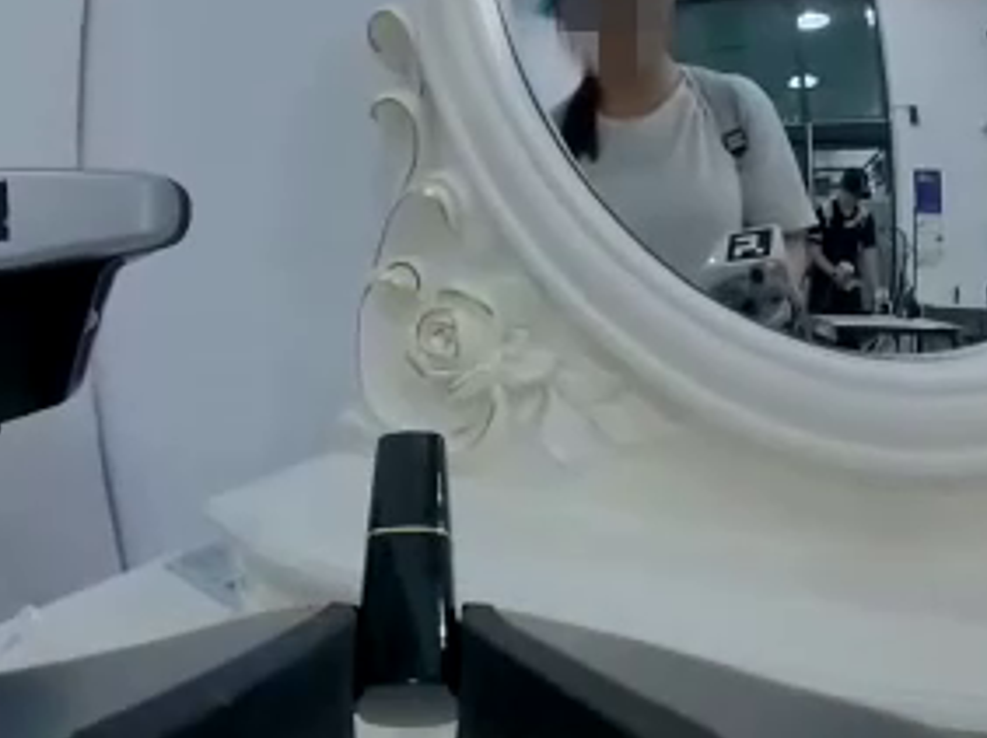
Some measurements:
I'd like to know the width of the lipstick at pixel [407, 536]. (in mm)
A gripper closing on the lipstick at pixel [407, 536] needs an opening of about 20 mm.

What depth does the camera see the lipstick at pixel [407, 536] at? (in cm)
The z-distance from the camera to the lipstick at pixel [407, 536] is 11.5 cm.

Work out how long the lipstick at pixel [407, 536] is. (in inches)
The longest visible dimension of the lipstick at pixel [407, 536] is 2.6 in.

